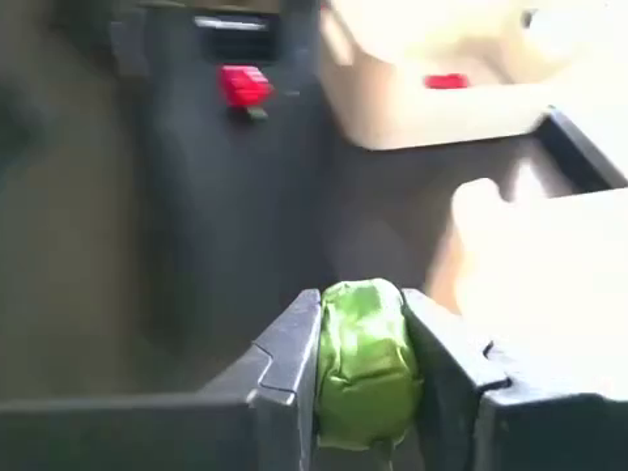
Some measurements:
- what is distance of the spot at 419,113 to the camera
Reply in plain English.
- From the viewpoint of this photo, the spot at 419,113 is 29.9 cm away.
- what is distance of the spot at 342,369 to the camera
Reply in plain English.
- From the viewpoint of this photo, the spot at 342,369 is 8.0 cm away.
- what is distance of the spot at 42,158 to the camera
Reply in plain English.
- From the viewpoint of this photo, the spot at 42,158 is 28.4 cm away.
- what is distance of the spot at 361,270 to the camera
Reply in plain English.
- From the viewpoint of this photo, the spot at 361,270 is 26.0 cm away.
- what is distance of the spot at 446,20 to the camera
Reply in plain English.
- From the viewpoint of this photo, the spot at 446,20 is 39.8 cm away.
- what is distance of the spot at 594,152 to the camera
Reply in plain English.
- From the viewpoint of this photo, the spot at 594,152 is 34.0 cm away.
